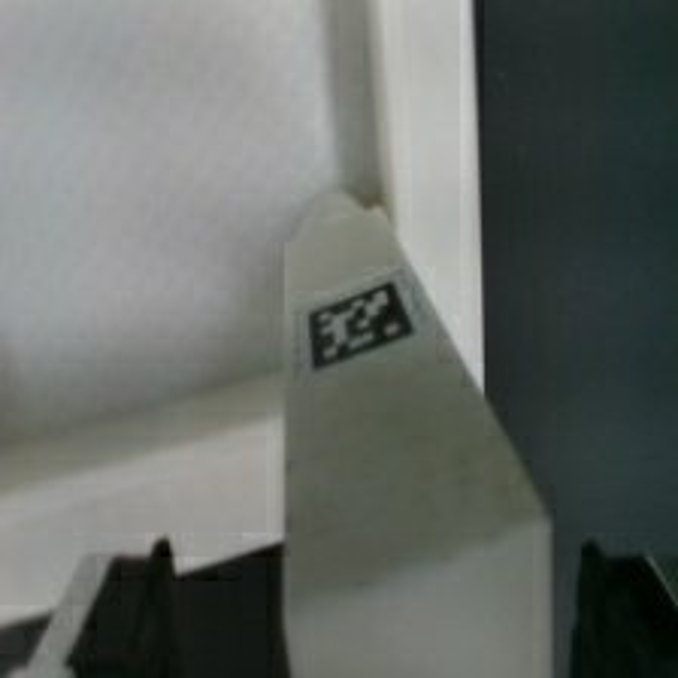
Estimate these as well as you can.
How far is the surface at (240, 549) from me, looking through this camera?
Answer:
0.167 meters
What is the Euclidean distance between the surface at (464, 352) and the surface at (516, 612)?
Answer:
0.109 meters
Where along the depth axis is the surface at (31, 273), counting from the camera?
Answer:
0.166 meters
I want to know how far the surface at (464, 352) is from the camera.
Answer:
0.165 meters
